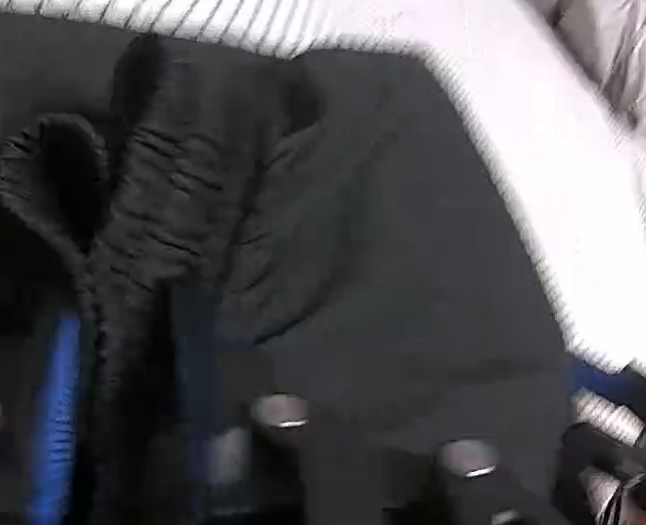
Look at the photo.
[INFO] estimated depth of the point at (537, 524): 73 millimetres
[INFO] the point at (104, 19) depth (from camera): 205 millimetres
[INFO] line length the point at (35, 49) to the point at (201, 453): 154 millimetres
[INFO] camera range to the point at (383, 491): 77 millimetres
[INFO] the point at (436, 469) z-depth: 82 millimetres
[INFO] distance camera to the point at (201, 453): 79 millimetres
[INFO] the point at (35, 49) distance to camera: 175 millimetres
